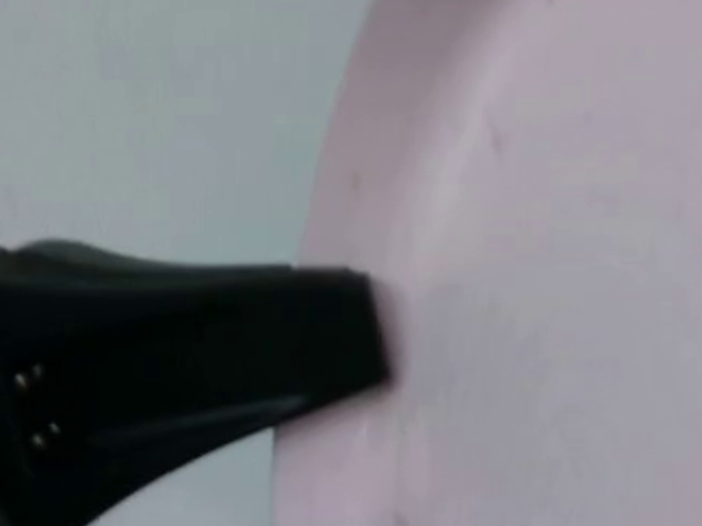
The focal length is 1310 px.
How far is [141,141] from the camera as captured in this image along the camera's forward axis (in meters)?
0.71

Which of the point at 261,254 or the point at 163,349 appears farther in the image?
the point at 261,254

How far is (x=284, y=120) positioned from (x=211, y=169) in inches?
2.58

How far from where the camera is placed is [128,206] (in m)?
0.75

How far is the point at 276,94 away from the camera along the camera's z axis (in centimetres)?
64.6

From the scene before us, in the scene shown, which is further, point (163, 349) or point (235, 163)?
point (235, 163)

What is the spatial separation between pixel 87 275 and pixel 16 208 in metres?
0.57

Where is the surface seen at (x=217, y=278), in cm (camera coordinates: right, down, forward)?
(-2.5, 0.3, 24.8)

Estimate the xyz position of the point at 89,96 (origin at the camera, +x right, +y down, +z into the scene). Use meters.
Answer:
(-0.138, -0.087, 0.718)

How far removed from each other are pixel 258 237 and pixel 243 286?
1.498 ft

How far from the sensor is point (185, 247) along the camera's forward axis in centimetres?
74.1

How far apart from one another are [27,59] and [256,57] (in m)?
0.15

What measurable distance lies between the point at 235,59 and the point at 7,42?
0.15m

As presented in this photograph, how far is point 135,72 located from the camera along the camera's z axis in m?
0.69

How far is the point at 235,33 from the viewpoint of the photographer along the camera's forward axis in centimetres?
64.4

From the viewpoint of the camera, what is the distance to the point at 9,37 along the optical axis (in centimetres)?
72.8

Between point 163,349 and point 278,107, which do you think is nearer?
point 163,349

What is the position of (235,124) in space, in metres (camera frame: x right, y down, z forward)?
(-0.058, -0.069, 0.670)

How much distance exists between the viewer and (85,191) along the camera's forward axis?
0.76m

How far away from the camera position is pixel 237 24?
64.0 cm

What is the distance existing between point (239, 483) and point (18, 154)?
24.8 centimetres
